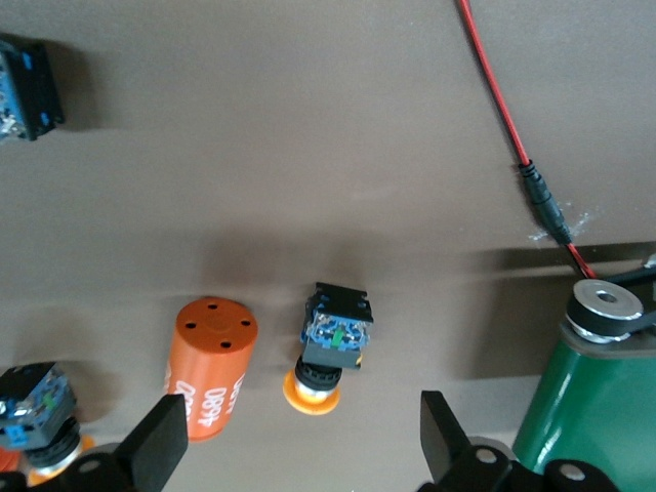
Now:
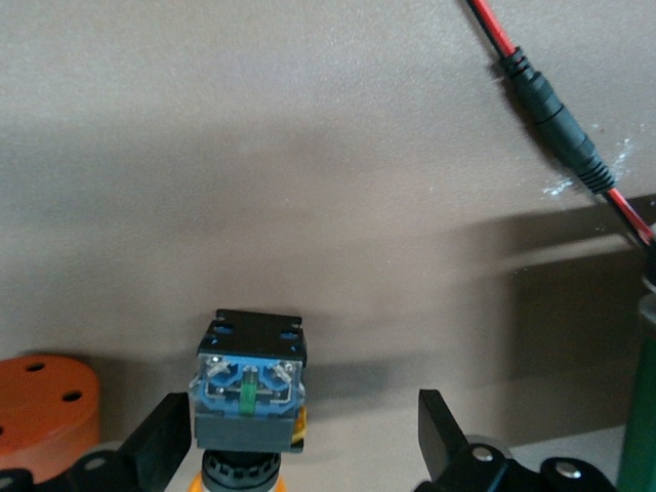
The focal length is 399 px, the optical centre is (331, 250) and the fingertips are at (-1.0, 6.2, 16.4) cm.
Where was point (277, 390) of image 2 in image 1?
[354, 336]
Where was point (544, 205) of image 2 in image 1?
[527, 244]
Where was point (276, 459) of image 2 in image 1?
[340, 371]
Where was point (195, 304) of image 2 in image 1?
[304, 278]
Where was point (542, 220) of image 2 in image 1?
[524, 253]
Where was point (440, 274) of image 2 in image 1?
[455, 276]
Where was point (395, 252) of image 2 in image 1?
[431, 261]
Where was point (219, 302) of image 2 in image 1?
[318, 278]
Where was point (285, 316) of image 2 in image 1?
[357, 290]
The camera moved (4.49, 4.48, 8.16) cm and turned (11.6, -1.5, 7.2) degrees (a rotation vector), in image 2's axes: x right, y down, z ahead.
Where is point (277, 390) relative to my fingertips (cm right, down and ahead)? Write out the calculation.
In image 1: (354, 336)
Lens distortion: small
Without the rotation = (354, 336) rotated by (-11.6, 1.5, -7.2) degrees = (383, 421)
Disparity in x = 383 - 277 = 106 px
Pixels from centre = 383 - 331 = 52 px
Depth = (focal length × move right - pixels from centre × move ahead) / disparity = (399 × 4.49 - 52 × 8.16) / 106 = (1791.51 - 424.32) / 106 = 1367.19 / 106 = 12.9 cm
Right of the camera = (x - centre x) × depth / focal length = (277 - 331) × 12.9 / 399 = -1.7 cm
Down from the camera = (y - centre y) × depth / focal length = (390 - 250) × 12.9 / 399 = 4.5 cm
Offset = (right, down, depth) - fingertips = (-1.7, 4.5, 12.9) - (-1.0, 6.2, 16.4) = (-0.7, -1.7, -3.5) cm
Between the fingers? no
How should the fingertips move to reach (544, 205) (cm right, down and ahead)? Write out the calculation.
In image 1: (527, 244)
Lens distortion: small
Without the rotation = (527, 244) rotated by (-11.6, 1.5, -7.2) degrees = (545, 300)
Disparity in y = 300 - 205 = 95 px
Pixels from centre = 300 - 250 = 50 px
Depth = (focal length × move down - pixels from centre × move ahead) / disparity = (399 × 4.48 - 50 × 8.16) / 95 = (1787.52 - 408) / 95 = 1379.52 / 95 = 14.5 cm
Right of the camera = (x - centre x) × depth / focal length = (544 - 331) × 14.5 / 399 = 7.7 cm
Down from the camera = (y - centre y) × depth / focal length = (205 - 250) × 14.5 / 399 = -1.6 cm
Offset = (right, down, depth) - fingertips = (7.7, -1.6, 14.5) - (-1.0, 6.2, 16.4) = (8.7, -7.8, -1.9) cm
Between the fingers? no
